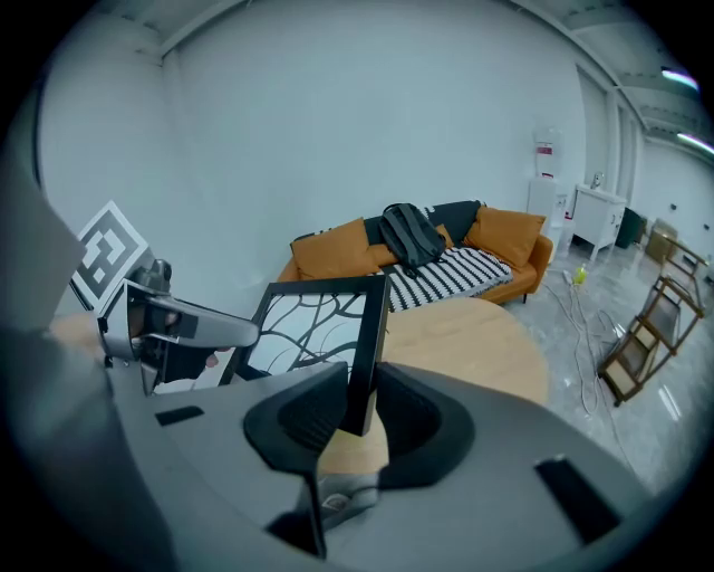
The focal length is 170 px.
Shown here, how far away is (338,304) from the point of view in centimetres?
13.2

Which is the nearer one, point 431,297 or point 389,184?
point 431,297

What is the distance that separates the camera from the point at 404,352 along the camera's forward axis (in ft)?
1.639

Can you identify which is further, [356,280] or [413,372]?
[356,280]

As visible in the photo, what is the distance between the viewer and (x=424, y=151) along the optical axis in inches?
36.45

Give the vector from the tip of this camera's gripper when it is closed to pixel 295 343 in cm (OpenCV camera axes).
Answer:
(-5.0, 0.0, 2.7)

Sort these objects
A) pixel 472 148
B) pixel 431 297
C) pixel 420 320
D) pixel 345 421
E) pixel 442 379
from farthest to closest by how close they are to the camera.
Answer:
pixel 472 148
pixel 431 297
pixel 420 320
pixel 345 421
pixel 442 379

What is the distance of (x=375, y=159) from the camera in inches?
37.42

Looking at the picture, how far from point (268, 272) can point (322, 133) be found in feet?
3.623

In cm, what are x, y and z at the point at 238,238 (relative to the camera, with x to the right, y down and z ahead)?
(-97.6, -34.0, 112.9)

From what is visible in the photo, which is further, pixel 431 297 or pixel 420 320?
pixel 431 297

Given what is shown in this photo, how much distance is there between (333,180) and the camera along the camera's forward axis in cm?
100.4

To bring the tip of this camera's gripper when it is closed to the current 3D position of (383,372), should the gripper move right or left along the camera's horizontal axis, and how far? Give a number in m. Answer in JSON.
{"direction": "right", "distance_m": 0.020}

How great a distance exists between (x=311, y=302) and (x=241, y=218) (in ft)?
4.425

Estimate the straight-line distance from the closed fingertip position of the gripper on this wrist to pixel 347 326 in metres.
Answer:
0.025

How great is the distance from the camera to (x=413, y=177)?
1.018 meters

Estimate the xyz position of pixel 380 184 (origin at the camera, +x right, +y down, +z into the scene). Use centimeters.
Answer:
(13.3, -65.5, 104.0)

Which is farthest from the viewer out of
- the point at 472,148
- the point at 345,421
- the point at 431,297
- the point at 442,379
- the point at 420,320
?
the point at 472,148

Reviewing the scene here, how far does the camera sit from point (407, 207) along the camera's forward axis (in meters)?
1.039

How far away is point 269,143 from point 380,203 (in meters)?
0.867

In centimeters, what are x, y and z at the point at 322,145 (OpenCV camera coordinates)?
(-24.5, -86.5, 88.2)

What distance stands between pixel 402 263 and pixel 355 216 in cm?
47.2

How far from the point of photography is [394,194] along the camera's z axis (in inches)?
42.40

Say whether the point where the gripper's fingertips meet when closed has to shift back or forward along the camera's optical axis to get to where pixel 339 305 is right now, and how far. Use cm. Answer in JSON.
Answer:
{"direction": "forward", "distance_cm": 2.5}

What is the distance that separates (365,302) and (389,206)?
1118 mm

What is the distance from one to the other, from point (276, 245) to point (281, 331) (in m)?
1.237

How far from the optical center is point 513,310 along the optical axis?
0.801 metres
